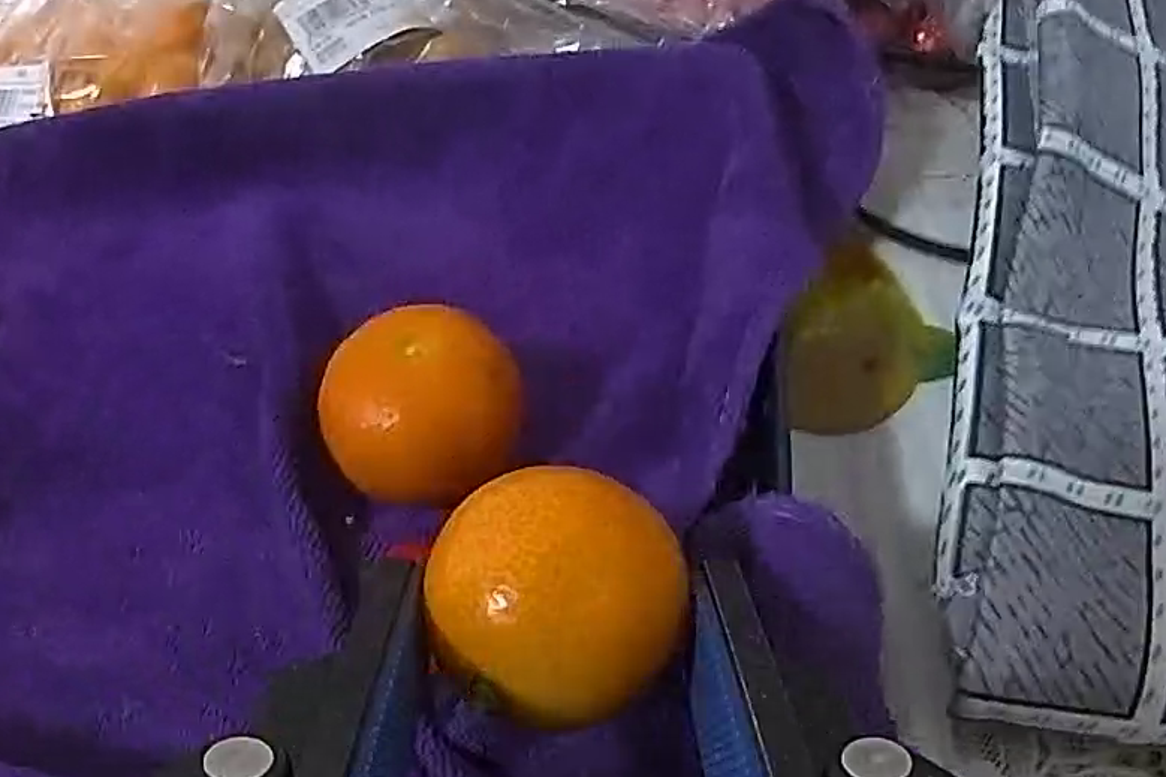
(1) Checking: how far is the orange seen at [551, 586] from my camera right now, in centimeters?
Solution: The range from the camera to the orange seen at [551, 586] is 10.5cm.
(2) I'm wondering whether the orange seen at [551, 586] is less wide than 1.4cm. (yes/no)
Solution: No
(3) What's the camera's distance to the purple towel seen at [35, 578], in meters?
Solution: The range from the camera to the purple towel seen at [35, 578] is 0.179m.
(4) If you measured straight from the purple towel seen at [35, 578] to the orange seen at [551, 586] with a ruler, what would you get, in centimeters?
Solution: The orange seen at [551, 586] lies at a distance from the purple towel seen at [35, 578] of about 14.0cm.
